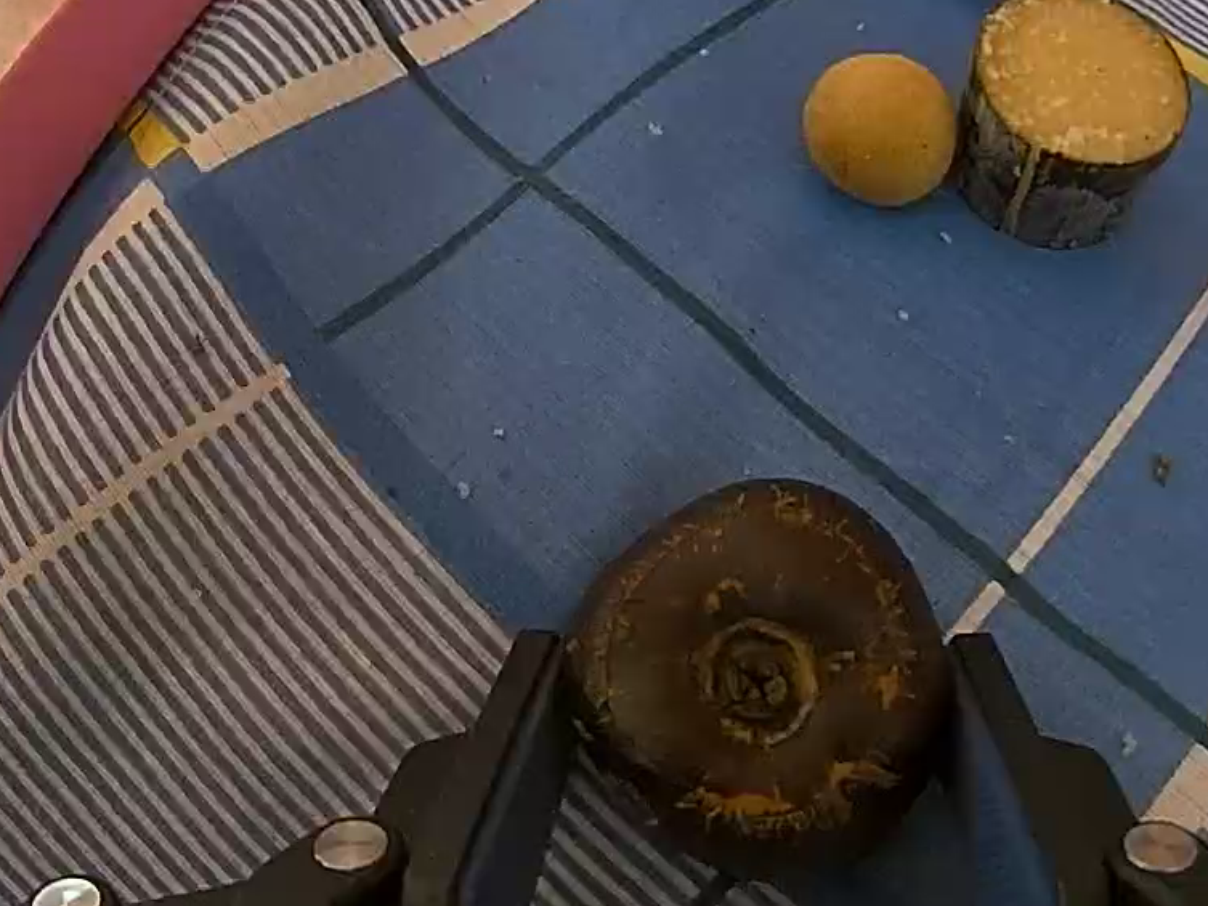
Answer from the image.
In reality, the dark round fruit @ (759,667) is 0.04 m wide.
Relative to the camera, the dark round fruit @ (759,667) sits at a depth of 0.10 m.
